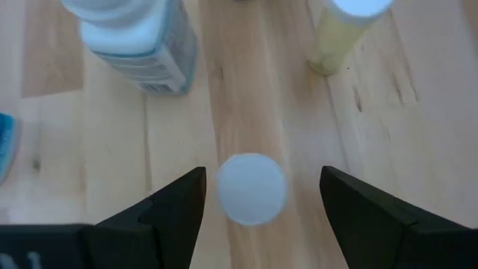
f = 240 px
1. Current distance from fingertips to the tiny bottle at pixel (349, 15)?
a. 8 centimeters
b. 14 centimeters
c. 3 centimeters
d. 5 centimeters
a
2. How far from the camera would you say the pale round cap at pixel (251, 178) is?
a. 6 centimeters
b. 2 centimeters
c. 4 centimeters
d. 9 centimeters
d
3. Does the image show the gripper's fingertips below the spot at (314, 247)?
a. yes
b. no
b
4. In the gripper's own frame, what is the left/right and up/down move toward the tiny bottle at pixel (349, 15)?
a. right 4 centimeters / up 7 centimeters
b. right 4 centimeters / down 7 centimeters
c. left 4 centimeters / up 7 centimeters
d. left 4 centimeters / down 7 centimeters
a
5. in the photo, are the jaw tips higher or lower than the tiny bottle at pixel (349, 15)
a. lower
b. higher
a
